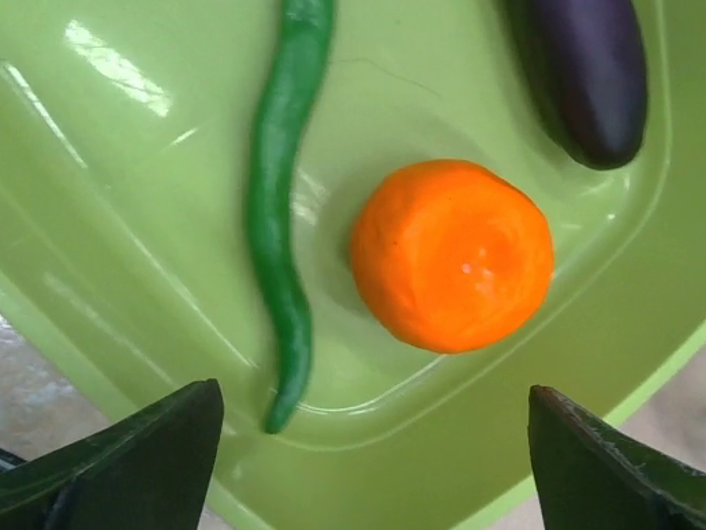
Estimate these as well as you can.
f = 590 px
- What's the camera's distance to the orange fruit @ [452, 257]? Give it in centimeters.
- That's 21.9 cm.
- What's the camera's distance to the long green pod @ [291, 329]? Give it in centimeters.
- That's 24.8 cm.
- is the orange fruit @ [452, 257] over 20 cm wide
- No
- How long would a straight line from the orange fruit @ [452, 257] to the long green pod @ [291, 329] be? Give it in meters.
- approx 0.077 m
